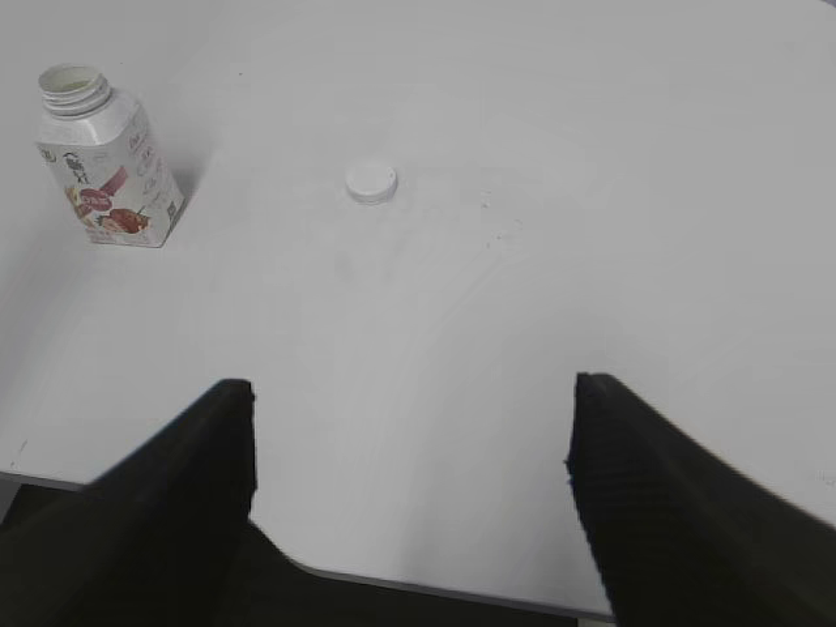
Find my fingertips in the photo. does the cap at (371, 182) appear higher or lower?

higher

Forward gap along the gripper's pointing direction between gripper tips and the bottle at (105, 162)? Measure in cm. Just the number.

30.5

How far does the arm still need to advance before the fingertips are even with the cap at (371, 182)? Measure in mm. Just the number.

380

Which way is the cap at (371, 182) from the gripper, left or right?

left

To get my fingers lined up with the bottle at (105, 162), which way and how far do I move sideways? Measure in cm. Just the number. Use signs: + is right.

-18.7

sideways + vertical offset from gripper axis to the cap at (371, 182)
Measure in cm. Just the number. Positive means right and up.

[-2.6, -5.4]

